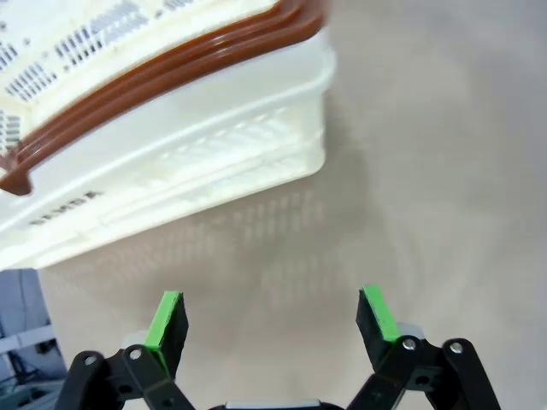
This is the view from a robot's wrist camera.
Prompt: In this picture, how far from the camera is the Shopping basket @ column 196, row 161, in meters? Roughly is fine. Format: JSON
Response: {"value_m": 0.18}

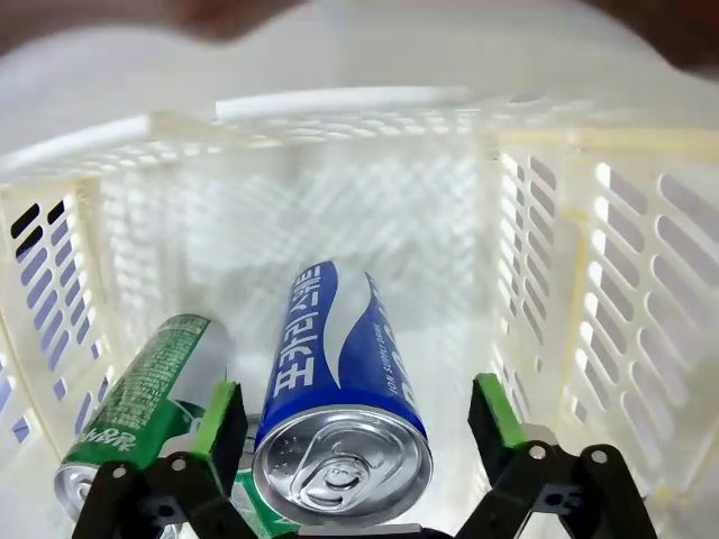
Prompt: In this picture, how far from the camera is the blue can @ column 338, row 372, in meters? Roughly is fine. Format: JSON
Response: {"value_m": 0.11}

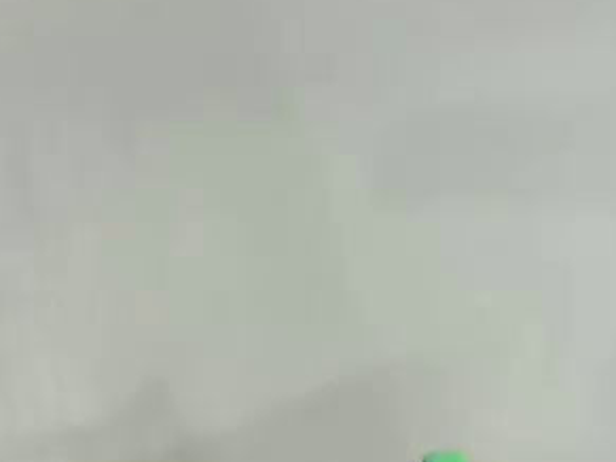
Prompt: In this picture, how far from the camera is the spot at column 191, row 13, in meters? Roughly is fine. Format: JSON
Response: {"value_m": 0.30}

